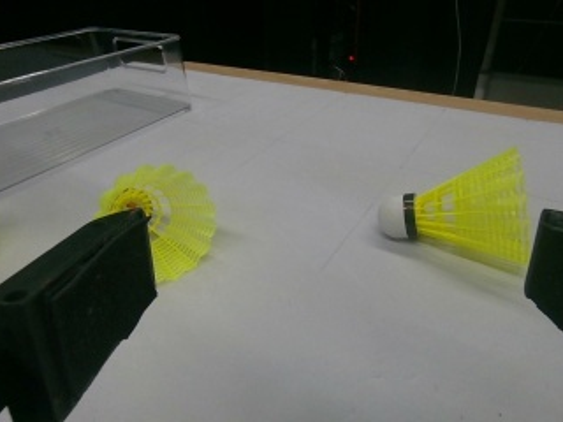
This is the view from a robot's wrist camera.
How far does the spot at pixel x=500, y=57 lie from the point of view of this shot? About 131.4 cm
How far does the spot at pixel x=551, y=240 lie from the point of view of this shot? About 7.7 cm
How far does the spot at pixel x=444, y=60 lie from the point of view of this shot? About 145.2 cm
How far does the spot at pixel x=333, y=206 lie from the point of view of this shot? About 26.6 cm
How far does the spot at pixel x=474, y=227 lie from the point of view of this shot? About 19.5 cm
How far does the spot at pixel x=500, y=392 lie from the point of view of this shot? About 14.9 cm
